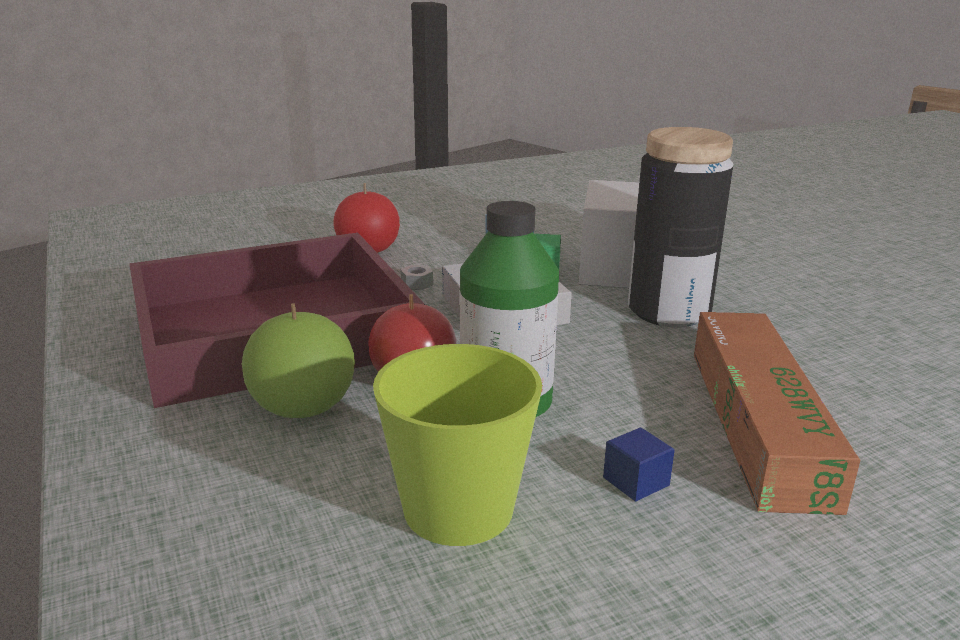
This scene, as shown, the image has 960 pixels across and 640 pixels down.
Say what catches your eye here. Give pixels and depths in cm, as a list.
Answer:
- nut [417, 276]: 70.9 cm
- jar [679, 224]: 60.7 cm

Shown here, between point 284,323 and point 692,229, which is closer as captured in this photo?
point 284,323

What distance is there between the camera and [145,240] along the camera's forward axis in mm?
824

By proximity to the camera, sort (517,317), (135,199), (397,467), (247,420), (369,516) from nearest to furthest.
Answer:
(397,467)
(369,516)
(517,317)
(247,420)
(135,199)

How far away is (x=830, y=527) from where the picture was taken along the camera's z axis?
43.1cm

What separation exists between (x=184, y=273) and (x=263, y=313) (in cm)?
7.7

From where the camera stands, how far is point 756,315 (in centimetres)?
58.3

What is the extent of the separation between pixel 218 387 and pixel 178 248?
1.014 feet

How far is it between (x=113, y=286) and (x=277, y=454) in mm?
327

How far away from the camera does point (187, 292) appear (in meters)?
0.677

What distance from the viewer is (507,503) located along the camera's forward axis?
0.415 meters

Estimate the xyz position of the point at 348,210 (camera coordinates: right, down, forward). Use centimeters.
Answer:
(-12.5, -10.4, 76.0)

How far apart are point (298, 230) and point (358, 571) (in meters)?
0.525

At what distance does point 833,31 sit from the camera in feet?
11.203

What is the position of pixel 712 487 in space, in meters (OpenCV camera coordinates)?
(0.134, 0.096, 0.461)

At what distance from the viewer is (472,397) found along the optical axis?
1.479 feet

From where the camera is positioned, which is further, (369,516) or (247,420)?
(247,420)

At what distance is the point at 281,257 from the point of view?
699 mm
